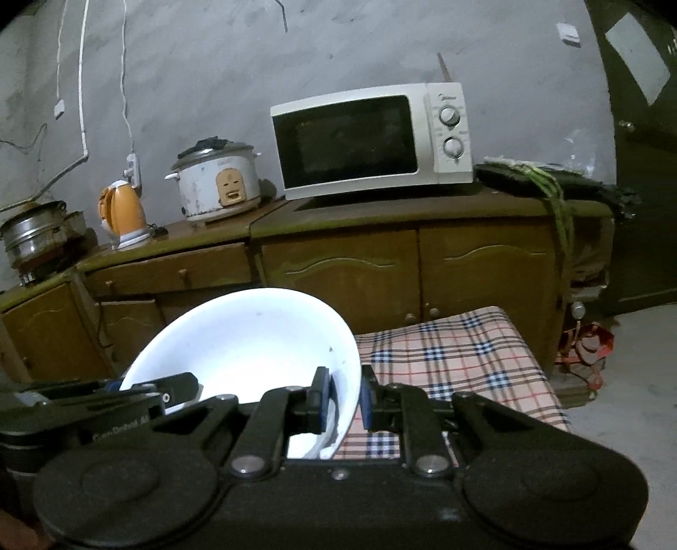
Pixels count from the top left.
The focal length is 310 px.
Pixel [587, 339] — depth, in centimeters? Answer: 85.8 cm
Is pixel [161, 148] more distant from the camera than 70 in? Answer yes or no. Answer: No
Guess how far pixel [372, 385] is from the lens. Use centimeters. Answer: 10.6 cm
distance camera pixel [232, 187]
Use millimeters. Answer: 870 mm
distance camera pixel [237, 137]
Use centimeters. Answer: 109.0 cm
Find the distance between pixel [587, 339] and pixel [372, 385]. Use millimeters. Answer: 1155 mm
